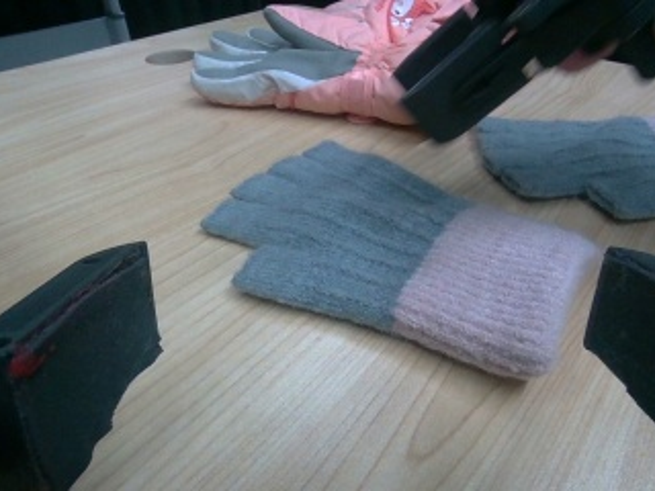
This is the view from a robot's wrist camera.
Q1. Which object, the spot at pixel (430, 461) or the spot at pixel (449, 125), has more distance to the camera?
A1. The spot at pixel (449, 125) is further.

Q2. Estimate depth: the spot at pixel (561, 146).
A2. Roughly 0.265 m.

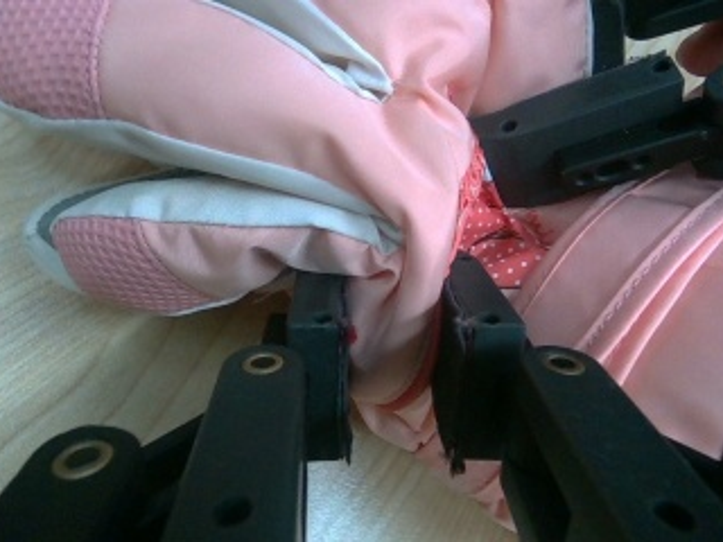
Q3. Estimate depth: the spot at pixel (683, 190).
A3. Roughly 0.098 m.

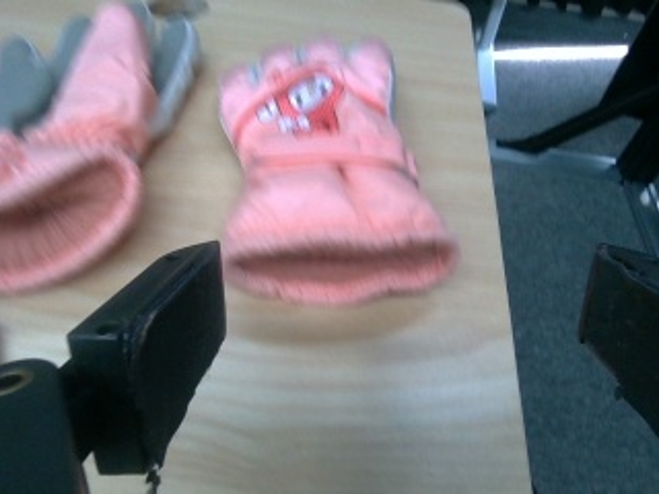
Q4. Estimate depth: the spot at pixel (209, 210).
A4. Roughly 0.238 m.

